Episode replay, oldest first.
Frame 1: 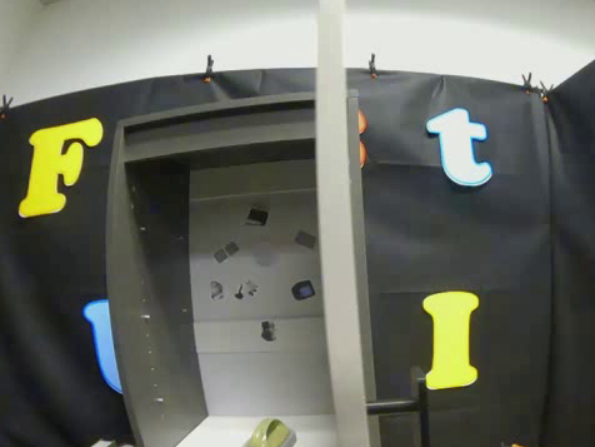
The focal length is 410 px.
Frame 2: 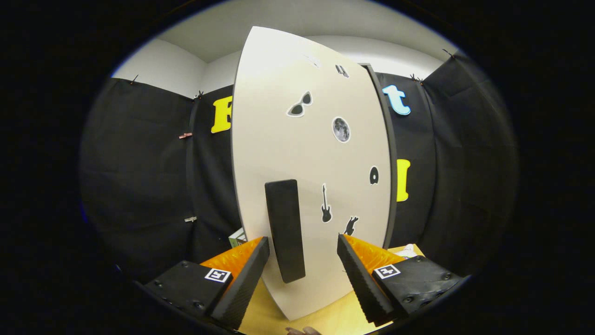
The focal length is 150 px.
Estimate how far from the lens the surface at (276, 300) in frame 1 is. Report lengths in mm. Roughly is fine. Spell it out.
eight hundred thirty-three millimetres
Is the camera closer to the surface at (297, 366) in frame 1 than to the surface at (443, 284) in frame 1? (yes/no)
yes
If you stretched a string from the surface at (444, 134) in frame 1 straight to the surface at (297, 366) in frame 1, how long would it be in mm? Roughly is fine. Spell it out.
eight hundred eighty millimetres
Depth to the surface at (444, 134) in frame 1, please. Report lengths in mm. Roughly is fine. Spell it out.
one thousand one hundred eighty-two millimetres
